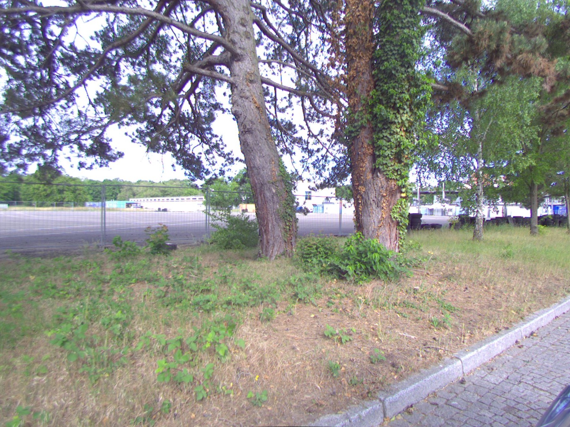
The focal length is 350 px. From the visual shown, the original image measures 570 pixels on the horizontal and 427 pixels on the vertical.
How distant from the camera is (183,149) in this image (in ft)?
46.8

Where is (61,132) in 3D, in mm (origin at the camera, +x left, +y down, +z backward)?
(6514, -2271, -10502)

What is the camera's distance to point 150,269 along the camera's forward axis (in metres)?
6.48

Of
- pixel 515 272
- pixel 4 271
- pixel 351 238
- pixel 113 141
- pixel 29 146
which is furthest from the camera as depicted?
pixel 113 141

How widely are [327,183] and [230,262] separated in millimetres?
7831

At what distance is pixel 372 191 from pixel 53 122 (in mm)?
9727

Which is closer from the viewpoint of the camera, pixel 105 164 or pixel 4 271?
pixel 4 271

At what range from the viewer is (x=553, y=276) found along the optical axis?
7078mm

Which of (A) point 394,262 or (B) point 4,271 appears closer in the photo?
(A) point 394,262

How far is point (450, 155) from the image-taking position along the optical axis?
16750mm

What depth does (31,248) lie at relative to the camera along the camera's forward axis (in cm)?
1111

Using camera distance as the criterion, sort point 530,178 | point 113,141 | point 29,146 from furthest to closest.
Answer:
point 530,178, point 113,141, point 29,146

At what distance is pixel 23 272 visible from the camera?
603 cm

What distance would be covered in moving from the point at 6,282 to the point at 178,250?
5.29 metres

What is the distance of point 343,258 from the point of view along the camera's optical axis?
19.1 feet

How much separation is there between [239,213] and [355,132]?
673cm

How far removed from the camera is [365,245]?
19.1 ft

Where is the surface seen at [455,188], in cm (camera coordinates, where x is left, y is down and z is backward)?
(-781, -109, -1594)

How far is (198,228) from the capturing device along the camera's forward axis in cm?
2170

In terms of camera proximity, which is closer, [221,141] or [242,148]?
[242,148]

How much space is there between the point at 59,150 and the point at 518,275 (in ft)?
40.9

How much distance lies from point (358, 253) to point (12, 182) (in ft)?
32.8

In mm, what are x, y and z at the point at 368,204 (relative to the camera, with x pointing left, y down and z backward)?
(-1450, -151, -6117)
